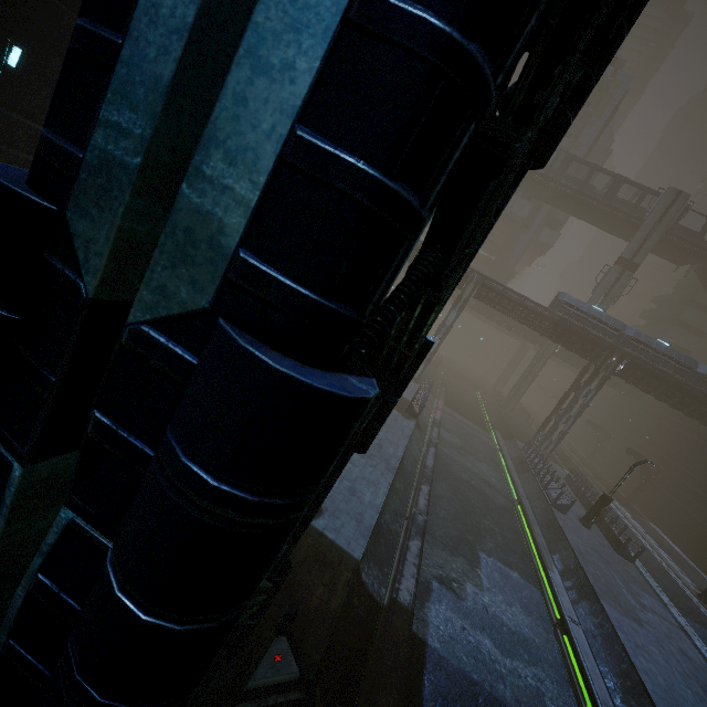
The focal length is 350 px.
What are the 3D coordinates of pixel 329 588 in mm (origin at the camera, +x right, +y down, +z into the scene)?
(-579, 5722, 8617)

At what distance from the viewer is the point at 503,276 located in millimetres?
55031

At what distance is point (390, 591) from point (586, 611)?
1027 centimetres

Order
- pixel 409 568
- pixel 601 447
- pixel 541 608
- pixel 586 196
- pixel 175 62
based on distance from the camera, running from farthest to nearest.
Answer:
pixel 601 447 → pixel 586 196 → pixel 541 608 → pixel 409 568 → pixel 175 62

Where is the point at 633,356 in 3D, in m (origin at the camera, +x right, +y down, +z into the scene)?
(23.49, 0.23, 29.66)

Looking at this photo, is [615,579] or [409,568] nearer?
[409,568]

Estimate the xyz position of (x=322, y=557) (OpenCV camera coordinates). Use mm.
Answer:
(-834, 5396, 9359)

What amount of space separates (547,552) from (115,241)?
861 inches

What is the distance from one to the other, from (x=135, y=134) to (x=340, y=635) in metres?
10.3

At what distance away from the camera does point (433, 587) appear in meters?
12.2

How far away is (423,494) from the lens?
16.2 metres

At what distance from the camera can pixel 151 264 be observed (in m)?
0.75

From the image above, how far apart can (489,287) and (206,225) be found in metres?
34.8

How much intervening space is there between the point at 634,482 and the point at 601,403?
1969 centimetres

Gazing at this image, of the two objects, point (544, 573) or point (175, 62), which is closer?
point (175, 62)

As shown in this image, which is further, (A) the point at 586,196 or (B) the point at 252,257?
(A) the point at 586,196

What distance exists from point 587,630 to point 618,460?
38.8m

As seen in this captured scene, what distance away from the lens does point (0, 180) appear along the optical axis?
80 centimetres

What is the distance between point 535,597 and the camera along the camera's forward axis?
48.5 feet

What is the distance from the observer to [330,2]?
61 cm

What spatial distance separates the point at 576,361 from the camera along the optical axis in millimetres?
48938

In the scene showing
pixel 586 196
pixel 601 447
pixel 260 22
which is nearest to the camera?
pixel 260 22

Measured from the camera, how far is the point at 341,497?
1216 cm
